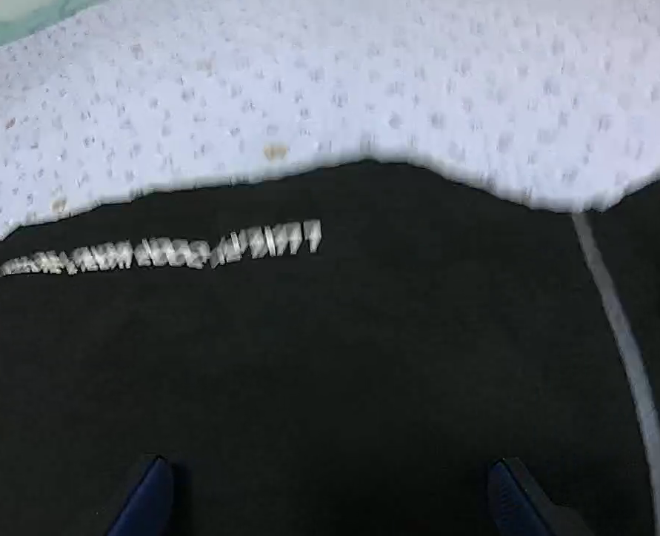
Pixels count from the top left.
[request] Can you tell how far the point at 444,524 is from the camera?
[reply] 0.113 metres
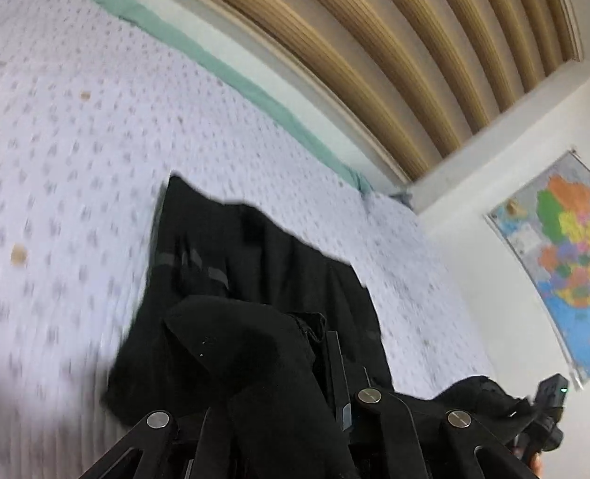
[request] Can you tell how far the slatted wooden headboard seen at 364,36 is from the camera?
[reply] 0.794 metres
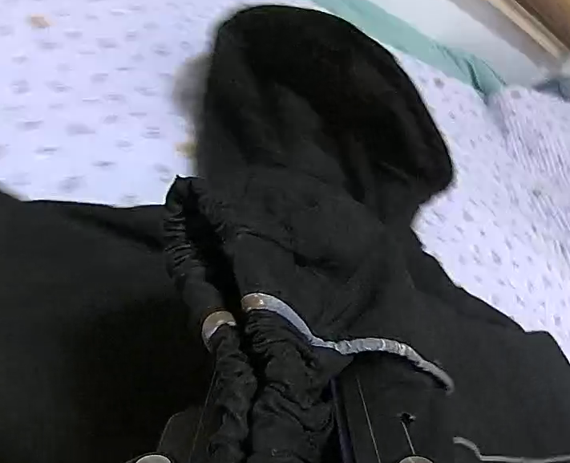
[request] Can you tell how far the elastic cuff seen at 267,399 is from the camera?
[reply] 0.091 metres
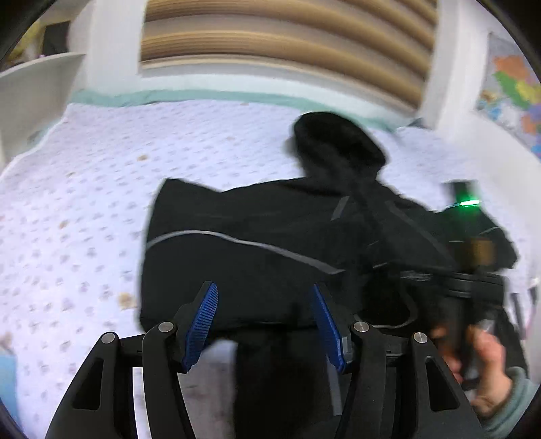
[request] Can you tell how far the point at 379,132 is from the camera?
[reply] 0.817 metres
